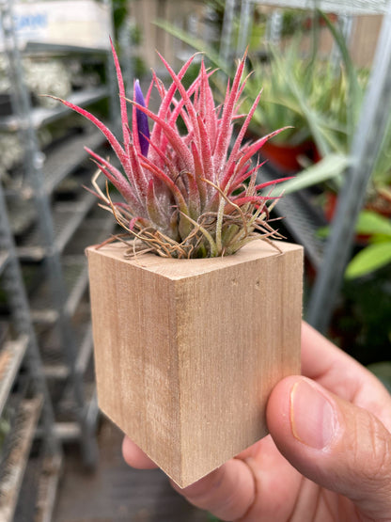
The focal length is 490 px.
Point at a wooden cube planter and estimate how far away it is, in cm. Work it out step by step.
Location: (195, 348)
Edge pixels: (149, 455), (255, 241)
Apparent size = √((255 - 149)² + (455 - 241)²) = 239 px
Real size ≈ 6.8 cm
Depth = focal length × real size / apparent size = 490 × 6.8 / 239 = 13.9 cm
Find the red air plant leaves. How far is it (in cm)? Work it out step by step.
Location: (186, 167)
Edge pixels: (113, 47), (226, 254)
Apparent size = √((226 - 113)² + (254 - 47)²) = 236 px
Real size ≈ 6.6 cm
Depth = focal length × real size / apparent size = 490 × 6.6 / 236 = 13.7 cm
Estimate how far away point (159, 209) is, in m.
0.140
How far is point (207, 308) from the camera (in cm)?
13.2
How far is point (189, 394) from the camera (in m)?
0.132
